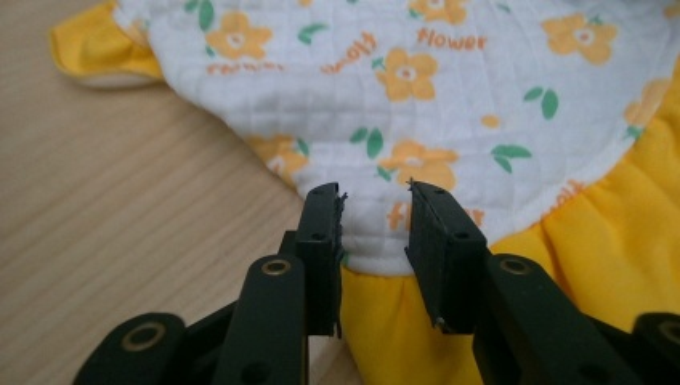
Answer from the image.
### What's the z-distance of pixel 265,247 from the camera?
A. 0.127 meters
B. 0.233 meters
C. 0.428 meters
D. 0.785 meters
A. 0.127 meters

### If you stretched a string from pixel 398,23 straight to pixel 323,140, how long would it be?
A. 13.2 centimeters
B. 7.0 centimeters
B. 7.0 centimeters

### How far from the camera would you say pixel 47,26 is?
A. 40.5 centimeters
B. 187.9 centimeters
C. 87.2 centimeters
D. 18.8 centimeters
D. 18.8 centimeters

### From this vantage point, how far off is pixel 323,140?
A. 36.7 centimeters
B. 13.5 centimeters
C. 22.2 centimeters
B. 13.5 centimeters

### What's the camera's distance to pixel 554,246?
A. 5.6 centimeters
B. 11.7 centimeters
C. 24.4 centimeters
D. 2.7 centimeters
B. 11.7 centimeters

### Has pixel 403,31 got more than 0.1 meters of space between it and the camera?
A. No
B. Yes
B. Yes

